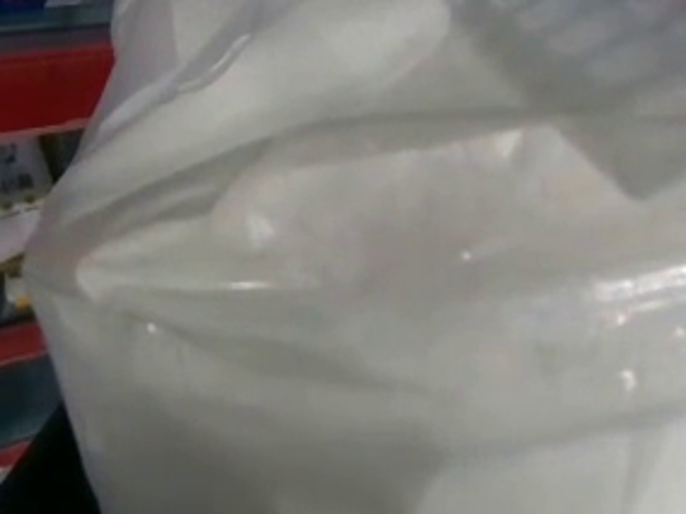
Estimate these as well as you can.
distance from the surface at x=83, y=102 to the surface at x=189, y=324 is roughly 32.2 cm
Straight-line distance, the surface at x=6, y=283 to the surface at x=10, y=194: 8.5 cm.
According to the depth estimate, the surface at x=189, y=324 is 6.8 cm from the camera.
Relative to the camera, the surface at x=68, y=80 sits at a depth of 35.3 cm.
